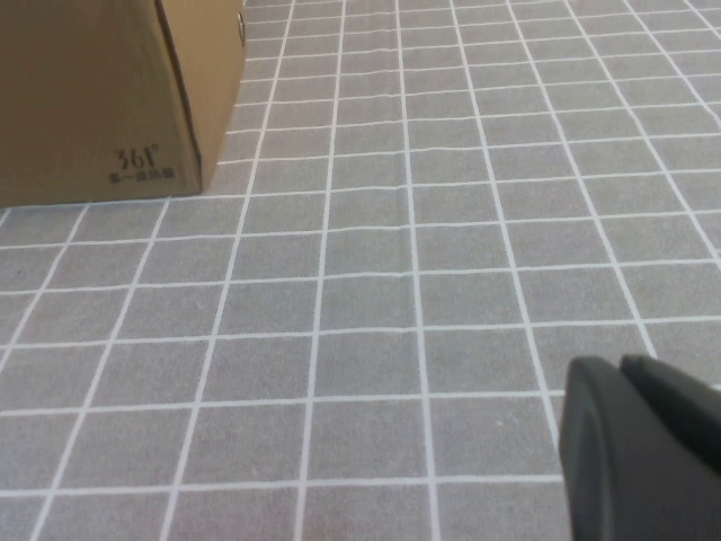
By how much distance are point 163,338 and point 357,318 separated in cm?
9.1

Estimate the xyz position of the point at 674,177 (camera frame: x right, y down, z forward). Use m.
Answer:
(0.183, -0.057, 0.386)

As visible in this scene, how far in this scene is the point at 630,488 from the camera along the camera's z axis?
0.070 meters

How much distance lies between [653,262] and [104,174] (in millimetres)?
302

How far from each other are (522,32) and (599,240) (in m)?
0.271

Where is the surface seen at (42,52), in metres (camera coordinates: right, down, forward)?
(-0.155, -0.113, 0.343)

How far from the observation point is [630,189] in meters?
0.381

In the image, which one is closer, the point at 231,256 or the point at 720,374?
the point at 720,374

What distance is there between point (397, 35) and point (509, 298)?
32.5cm

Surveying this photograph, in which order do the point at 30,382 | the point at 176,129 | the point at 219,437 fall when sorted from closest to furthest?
the point at 219,437 → the point at 30,382 → the point at 176,129

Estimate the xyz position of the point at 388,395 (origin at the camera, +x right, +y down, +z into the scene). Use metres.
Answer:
(0.015, 0.049, 0.282)

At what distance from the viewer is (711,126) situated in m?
0.423

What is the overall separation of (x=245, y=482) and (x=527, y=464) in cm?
10.6

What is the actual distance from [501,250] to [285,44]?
1.033ft

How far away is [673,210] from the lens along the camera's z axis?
0.364 m

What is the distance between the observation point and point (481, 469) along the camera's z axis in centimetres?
25.3

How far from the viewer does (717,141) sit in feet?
1.348

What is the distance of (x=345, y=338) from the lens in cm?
30.9

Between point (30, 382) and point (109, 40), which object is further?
point (109, 40)

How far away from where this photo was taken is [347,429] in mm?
271

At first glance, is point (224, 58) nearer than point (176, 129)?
No

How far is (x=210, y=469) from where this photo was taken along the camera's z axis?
0.262m

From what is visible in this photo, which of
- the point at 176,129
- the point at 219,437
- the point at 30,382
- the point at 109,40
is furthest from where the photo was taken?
the point at 176,129
